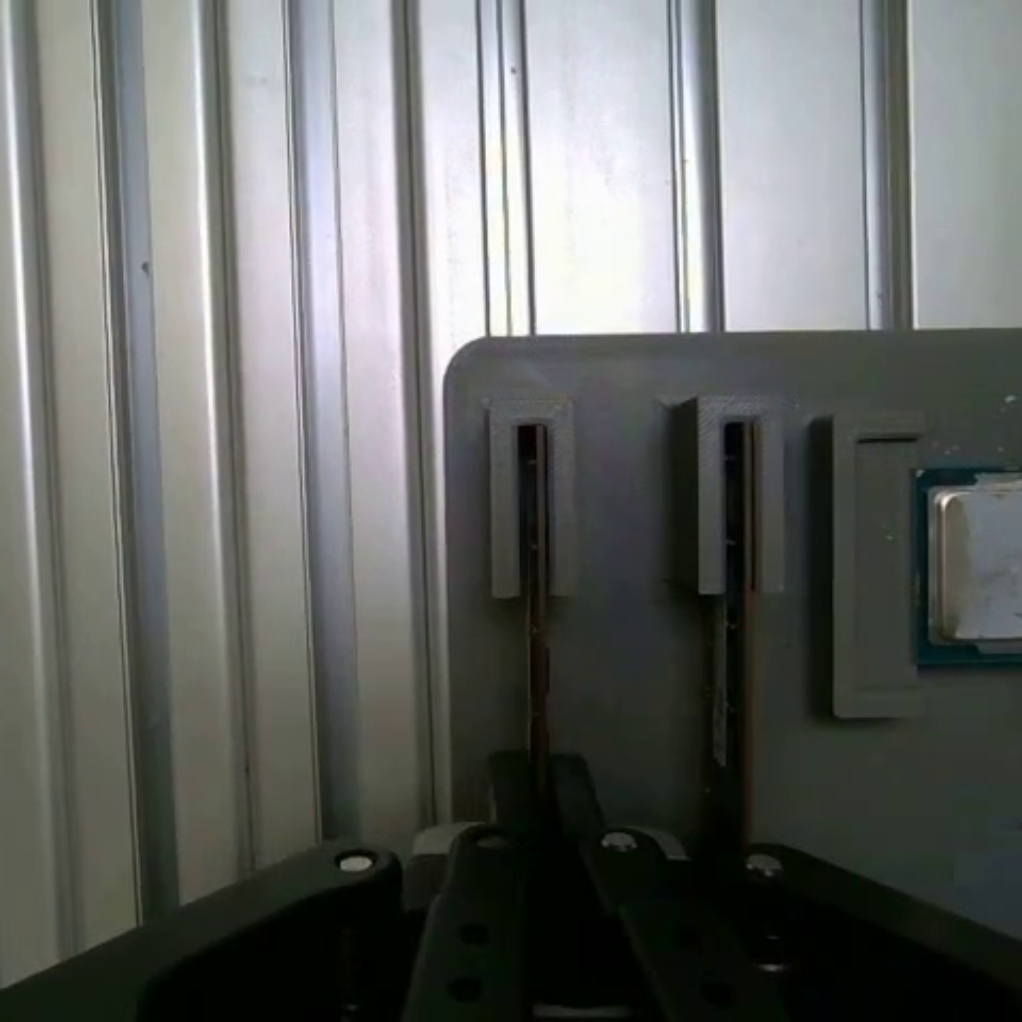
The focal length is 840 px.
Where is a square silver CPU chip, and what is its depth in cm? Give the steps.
Position in the image: (1014, 544)
Edge pixels: (1013, 473), (1013, 652)
Span in the image = 652 - 473 = 179 px
Real span ~ 3.3 cm
Distance = focal length * real span / span in the image = 840 * 3.3 / 179 = 15.5 cm
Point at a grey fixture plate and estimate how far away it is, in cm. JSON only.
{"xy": [984, 788], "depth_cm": 16.9}
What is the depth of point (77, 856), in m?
0.18
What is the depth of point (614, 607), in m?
0.17
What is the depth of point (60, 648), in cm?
17.7
